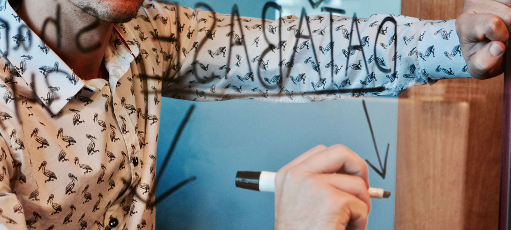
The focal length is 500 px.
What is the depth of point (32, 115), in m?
0.720
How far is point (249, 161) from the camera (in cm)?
78.3
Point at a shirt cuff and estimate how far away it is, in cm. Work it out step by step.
Location: (440, 52)
Edge pixels: (434, 21), (446, 78)
Size in the image = √((446 - 434)² + (78 - 21)²) = 58 px
Real size ≈ 9.0 cm
Distance = focal length · real size / size in the image = 500 · 9.0 / 58 = 77.6 cm
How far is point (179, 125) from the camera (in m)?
0.809
